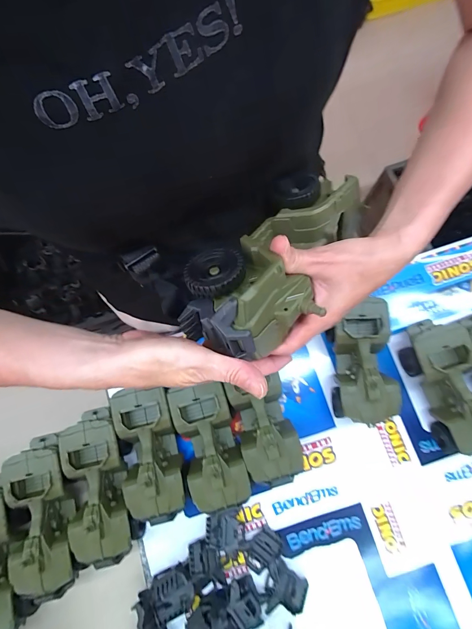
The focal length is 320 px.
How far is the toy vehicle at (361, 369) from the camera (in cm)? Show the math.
Opposite edges: (357, 305), (374, 425)
Real size ≈ 18.0 cm
Apparent size = √((374 − 357)² + (425 − 305)²) = 121 px
Distance = focal length × real size ÷ apparent size = 320 × 18.0 ÷ 121 = 47.6 cm
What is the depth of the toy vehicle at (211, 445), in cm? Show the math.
Opposite edges: (191, 387), (226, 509)
Real size ≈ 18.2 cm
Apparent size = √((226 − 191)² + (509 − 387)²) = 127 px
Distance = focal length × real size ÷ apparent size = 320 × 18.2 ÷ 127 = 45.9 cm
